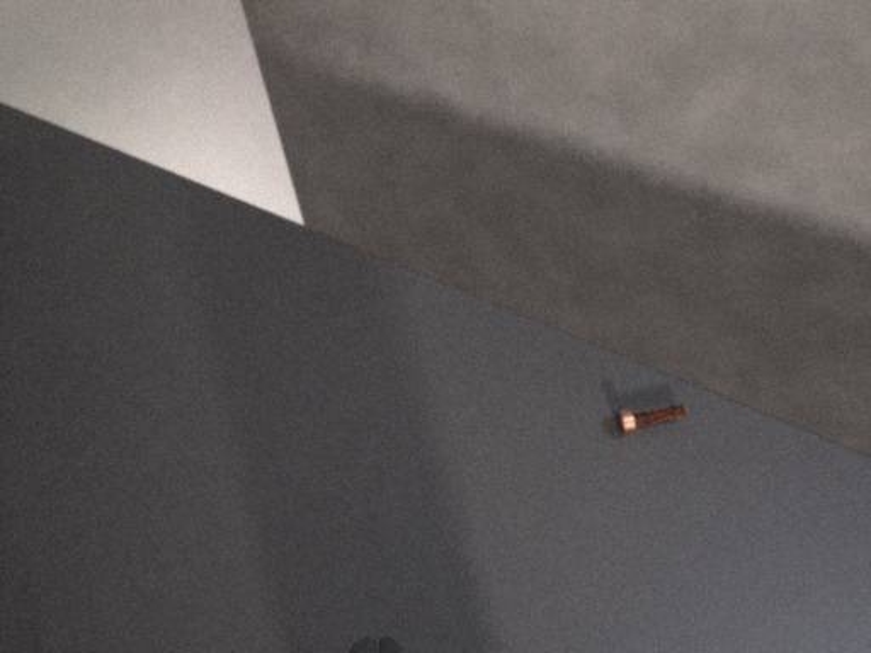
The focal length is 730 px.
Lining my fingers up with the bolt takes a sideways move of 8.9 cm right.
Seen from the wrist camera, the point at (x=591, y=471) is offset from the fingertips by 6.7 cm right.
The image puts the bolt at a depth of 27.3 cm.
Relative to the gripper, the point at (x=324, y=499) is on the left.
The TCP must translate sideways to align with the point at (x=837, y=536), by 14.8 cm right.
